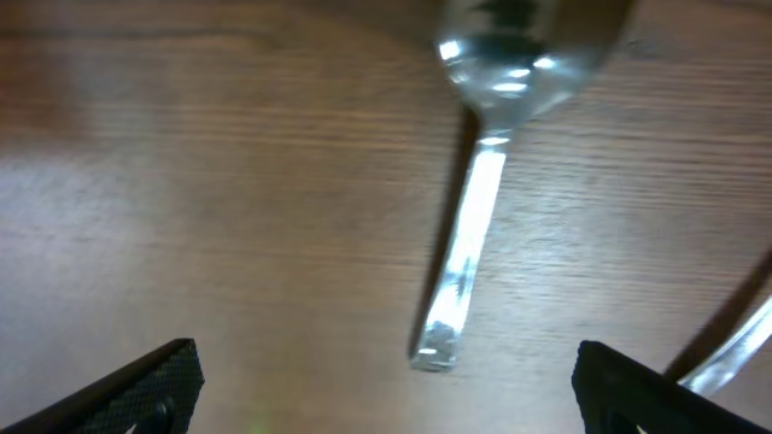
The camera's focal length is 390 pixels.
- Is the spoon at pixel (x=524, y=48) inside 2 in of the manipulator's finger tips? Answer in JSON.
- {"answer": false}
